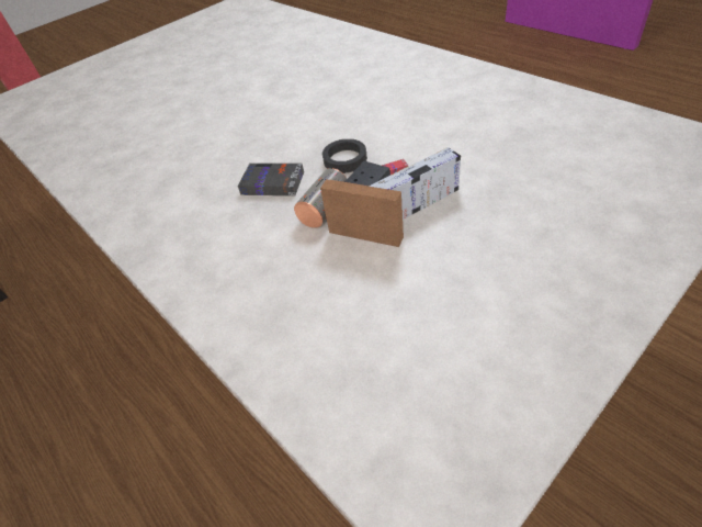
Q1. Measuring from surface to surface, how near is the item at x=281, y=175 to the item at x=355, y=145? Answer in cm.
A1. 5.0cm

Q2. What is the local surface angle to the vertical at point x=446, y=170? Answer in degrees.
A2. 0°

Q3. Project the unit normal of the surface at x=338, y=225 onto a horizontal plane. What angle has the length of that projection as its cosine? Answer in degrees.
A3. 0°

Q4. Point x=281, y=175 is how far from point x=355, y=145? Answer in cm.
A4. 19.4cm

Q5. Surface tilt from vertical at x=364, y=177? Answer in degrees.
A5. 90°

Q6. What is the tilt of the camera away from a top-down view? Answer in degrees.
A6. 43°

